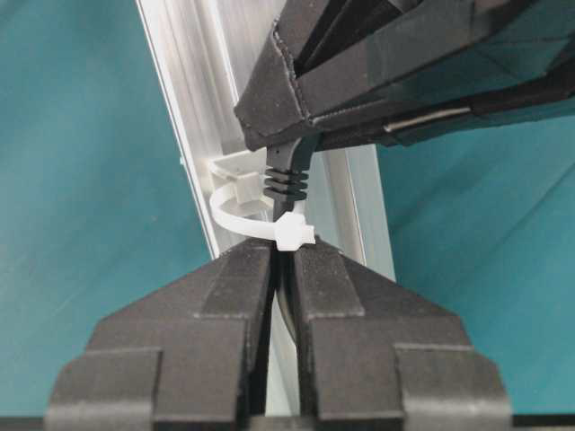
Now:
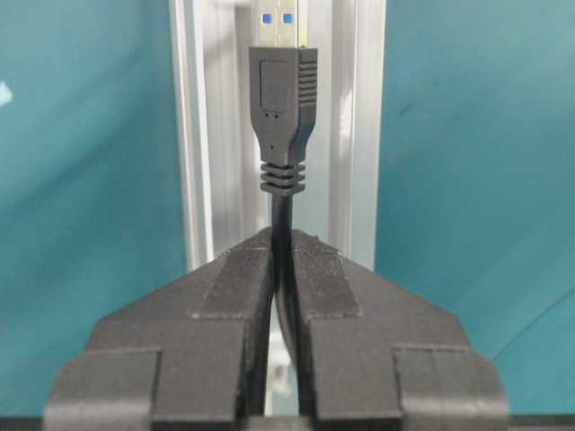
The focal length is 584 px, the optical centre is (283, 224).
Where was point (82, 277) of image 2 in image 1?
[53, 115]
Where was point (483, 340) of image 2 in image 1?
[541, 164]
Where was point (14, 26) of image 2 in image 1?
out of view
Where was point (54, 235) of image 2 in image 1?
[13, 72]
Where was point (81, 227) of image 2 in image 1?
[39, 60]
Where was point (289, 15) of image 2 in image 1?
out of view
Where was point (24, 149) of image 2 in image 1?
out of view
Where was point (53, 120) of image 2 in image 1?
out of view
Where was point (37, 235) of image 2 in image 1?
out of view
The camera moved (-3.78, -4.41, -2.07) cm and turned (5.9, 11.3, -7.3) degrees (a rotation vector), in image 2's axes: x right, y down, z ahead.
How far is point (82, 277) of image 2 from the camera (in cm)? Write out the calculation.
Same point in image 1: (53, 115)
Lens distortion: small
Without the rotation = (53, 115) rotated by (-5.9, -11.3, 7.3) degrees = (-73, 130)
Disparity in x = -73 − 82 = -155 px
Pixels from centre = -73 − 283 = -356 px
Depth = (focal length × move right − pixels from centre × move ahead) ÷ disparity = (584 × (-3.78) − (-356) × (-2.07)) ÷ (-155) = (-2207.52 − 736.92) ÷ (-155) = -2944.44 ÷ (-155) = 19.0 cm
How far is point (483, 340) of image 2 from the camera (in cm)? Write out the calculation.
Same point in image 1: (541, 164)
Lens distortion: small
Without the rotation = (541, 164) rotated by (-5.9, -11.3, 7.3) degrees = (414, 250)
Disparity in y = 250 − 340 = -90 px
Pixels from centre = 250 − 224 = 26 px
Depth = (focal length × move down − pixels from centre × move ahead) ÷ disparity = (584 × (-4.41) − 26 × (-2.07)) ÷ (-90) = (-2575.44 − (-53.82)) ÷ (-90) = -2521.62 ÷ (-90) = 28.0 cm
